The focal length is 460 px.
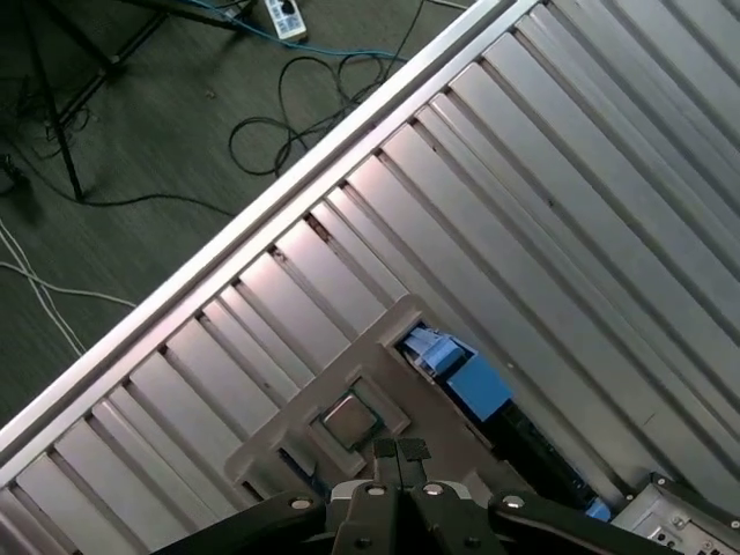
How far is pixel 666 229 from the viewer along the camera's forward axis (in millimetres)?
391

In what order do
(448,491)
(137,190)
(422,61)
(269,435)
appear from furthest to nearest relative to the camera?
(137,190), (422,61), (269,435), (448,491)

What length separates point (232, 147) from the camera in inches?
48.20

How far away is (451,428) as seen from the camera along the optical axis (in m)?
0.369

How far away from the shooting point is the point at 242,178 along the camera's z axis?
122.2 cm

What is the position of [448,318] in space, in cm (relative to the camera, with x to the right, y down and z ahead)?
(6.7, 3.0, 38.2)

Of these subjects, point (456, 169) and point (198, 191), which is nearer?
point (456, 169)

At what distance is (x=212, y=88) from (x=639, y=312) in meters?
1.193

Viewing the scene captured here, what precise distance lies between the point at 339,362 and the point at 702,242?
0.328 metres

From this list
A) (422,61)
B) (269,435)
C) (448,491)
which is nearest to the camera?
(448,491)

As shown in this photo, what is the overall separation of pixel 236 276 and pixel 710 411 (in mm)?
416

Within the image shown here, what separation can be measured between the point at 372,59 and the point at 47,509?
4.010 feet

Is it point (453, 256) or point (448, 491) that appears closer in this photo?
point (448, 491)

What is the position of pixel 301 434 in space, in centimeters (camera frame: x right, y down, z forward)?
(-5.2, 12.0, 36.2)

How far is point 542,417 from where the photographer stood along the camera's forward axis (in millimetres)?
381

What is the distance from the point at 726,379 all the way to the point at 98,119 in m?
1.410

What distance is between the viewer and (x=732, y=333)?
1.279 feet

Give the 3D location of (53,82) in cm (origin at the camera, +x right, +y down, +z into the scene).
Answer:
(-82.7, -52.8, 119.6)

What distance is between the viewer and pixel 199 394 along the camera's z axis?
0.373 metres

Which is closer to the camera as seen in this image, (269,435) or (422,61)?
(269,435)

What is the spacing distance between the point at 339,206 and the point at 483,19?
205 mm

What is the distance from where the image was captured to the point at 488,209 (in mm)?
388

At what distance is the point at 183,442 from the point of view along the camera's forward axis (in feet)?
1.216
